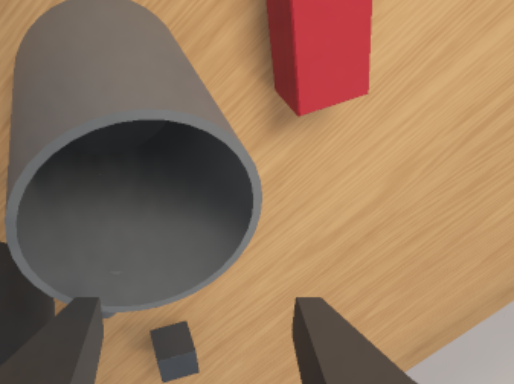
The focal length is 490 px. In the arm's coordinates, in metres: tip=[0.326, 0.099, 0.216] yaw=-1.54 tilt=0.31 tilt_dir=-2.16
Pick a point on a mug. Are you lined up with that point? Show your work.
Mug: pixel (121, 180)
Going straight down, the gripper lands at: (126, 101)
Offset right in the picture: about -0.009 m
Offset up in the picture: about -0.028 m
Picture right, in the arm's axes = (cos(yaw), sin(yaw)) = (cos(-1.54), sin(-1.54)) = (0.031, -1.000)
Picture up, in the arm's axes = (-sin(yaw), cos(yaw)) = (1.000, 0.031)
Move = offset right * picture right + offset up * picture up = -0.009 * (0.031, -1.000) + (-0.028) * (1.000, 0.031) = (-0.028, 0.008) m
Goal = tip + move = (0.326, 0.099) + (-0.028, 0.008) = (0.298, 0.107) m
Distance to move = sqrt((-0.028)^2 + 0.008^2) = 0.029 m
Lined up (within 0.02 m)? 0.029 >= 0.02, so no
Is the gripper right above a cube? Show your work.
Cube: pixel (174, 351)
Going straight down, the gripper lands at: (126, 101)
Offset right in the picture: about 0.012 m
Offset up in the picture: about -0.180 m
Picture right, in the arm's axes = (cos(yaw), sin(yaw)) = (cos(-1.54), sin(-1.54)) = (0.031, -1.000)
Picture up, in the arm's axes = (-sin(yaw), cos(yaw)) = (1.000, 0.031)
Move = offset right * picture right + offset up * picture up = 0.012 * (0.031, -1.000) + (-0.180) * (1.000, 0.031) = (-0.180, -0.018) m
Goal = tip + move = (0.326, 0.099) + (-0.180, -0.018) = (0.146, 0.081) m
Distance to move = sqrt((-0.180)^2 + (-0.018)^2) = 0.181 m
Lined up (within 0.02 m)? 0.181 >= 0.02, so no
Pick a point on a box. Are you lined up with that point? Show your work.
Box: pixel (319, 22)
Going straight down, the gripper lands at: (126, 101)
Offset right in the picture: about 0.081 m
Offset up in the picture: about 0.038 m
Picture right, in the arm's axes = (cos(yaw), sin(yaw)) = (cos(-1.54), sin(-1.54)) = (0.031, -1.000)
Picture up, in the arm's axes = (-sin(yaw), cos(yaw)) = (1.000, 0.031)
Move = offset right * picture right + offset up * picture up = 0.081 * (0.031, -1.000) + 0.038 * (1.000, 0.031) = (0.041, -0.080) m
Goal = tip + move = (0.326, 0.099) + (0.041, -0.080) = (0.367, 0.019) m
Distance to move = sqrt(0.041^2 + (-0.080)^2) = 0.090 m
Lined up (within 0.02 m)? 0.090 >= 0.02, so no
